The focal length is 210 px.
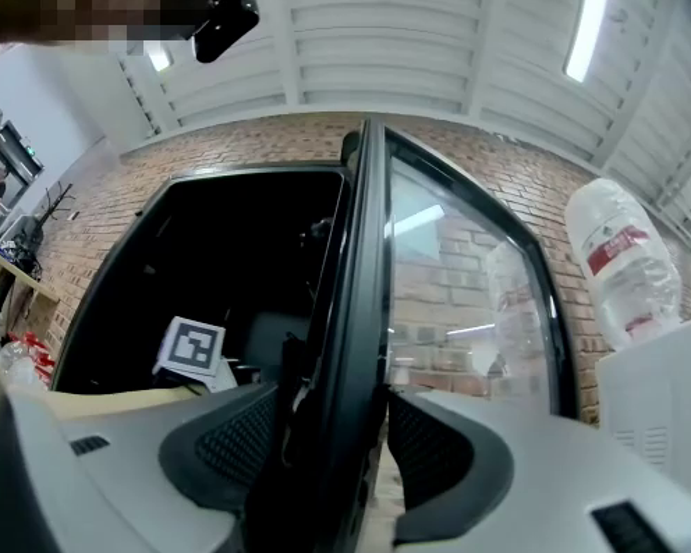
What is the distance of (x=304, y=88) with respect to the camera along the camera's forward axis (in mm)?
1466

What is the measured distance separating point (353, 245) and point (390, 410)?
9.0cm

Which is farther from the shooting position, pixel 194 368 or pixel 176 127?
pixel 176 127

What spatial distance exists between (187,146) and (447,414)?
1.979 m

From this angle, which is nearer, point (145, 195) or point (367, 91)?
point (145, 195)

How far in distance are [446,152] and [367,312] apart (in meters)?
1.238

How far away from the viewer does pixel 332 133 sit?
3.599 feet

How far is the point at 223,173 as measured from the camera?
0.281 metres

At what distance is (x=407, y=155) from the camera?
22.8cm

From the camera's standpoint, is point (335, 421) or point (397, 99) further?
point (397, 99)

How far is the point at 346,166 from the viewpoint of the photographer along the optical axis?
26.6 centimetres

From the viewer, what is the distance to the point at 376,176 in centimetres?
14.8

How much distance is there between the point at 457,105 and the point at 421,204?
6.615 ft

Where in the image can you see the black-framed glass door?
(362, 279)

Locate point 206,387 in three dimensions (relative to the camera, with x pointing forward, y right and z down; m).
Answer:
(0.190, -0.155, 0.126)

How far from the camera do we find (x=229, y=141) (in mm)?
1150

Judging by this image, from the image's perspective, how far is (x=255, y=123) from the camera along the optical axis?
4.203ft

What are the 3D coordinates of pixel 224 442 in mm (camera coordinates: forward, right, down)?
(62, -47, 66)
